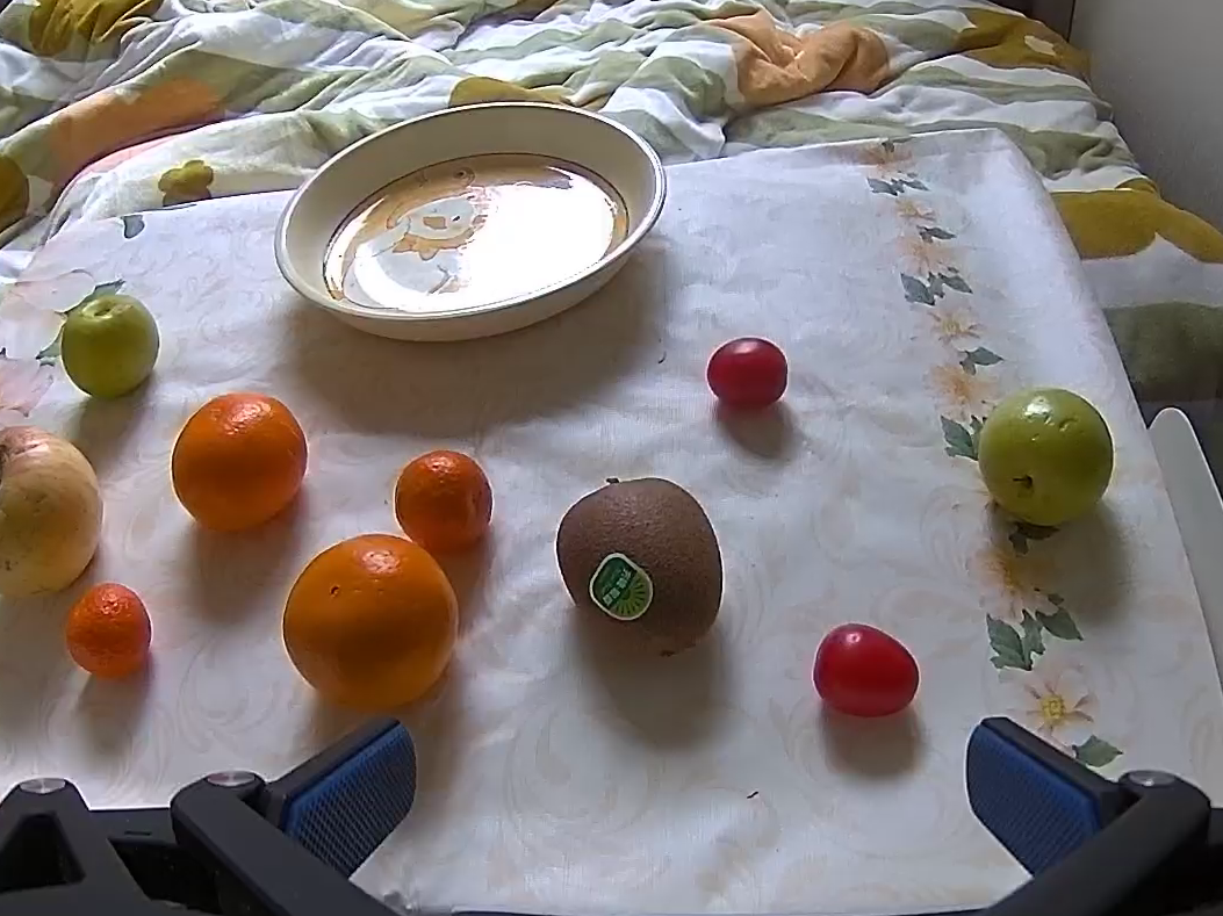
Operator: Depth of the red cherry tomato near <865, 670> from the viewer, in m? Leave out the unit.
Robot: 0.270
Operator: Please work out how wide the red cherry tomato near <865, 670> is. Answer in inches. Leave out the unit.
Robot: 1.4
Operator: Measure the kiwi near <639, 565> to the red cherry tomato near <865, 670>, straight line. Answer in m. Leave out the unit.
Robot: 0.080
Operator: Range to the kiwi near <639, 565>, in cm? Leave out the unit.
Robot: 27.1
